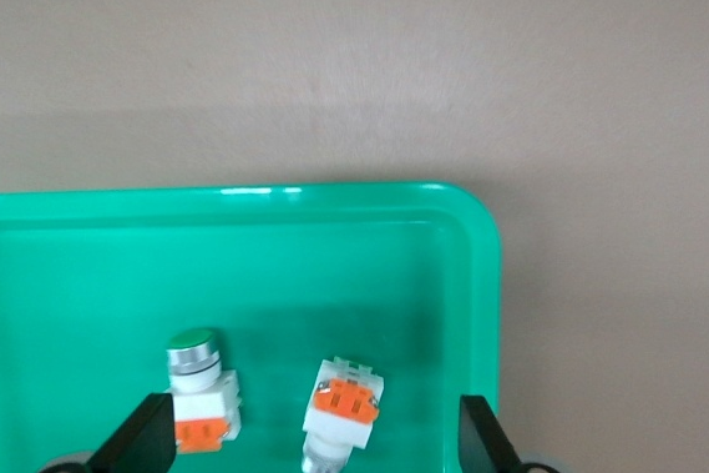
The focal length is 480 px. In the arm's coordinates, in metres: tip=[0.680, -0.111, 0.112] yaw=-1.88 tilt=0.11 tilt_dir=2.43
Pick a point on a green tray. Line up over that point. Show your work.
Green tray: at (72, 286)
Spot straight below the gripper: (339, 292)
Error right in the image ≈ -0.158 m
Error up in the image ≈ 0.004 m
Image right, in the arm's axes = (cos(yaw), sin(yaw)) = (cos(-1.88), sin(-1.88)) = (-0.304, -0.953)
Image up, in the arm's axes = (-sin(yaw), cos(yaw)) = (0.953, -0.304)
Move = error right · image right + error up · image up = -0.158 · (-0.304, -0.953) + 0.004 · (0.953, -0.304) = (0.052, 0.149) m
Target = tip + move = (0.680, -0.111) + (0.052, 0.149) = (0.732, 0.038) m
Distance to move = √(0.052² + 0.149²) = 0.158 m
Lined up before moving (within 0.02 m)? 0.158 ≥ 0.02, so no
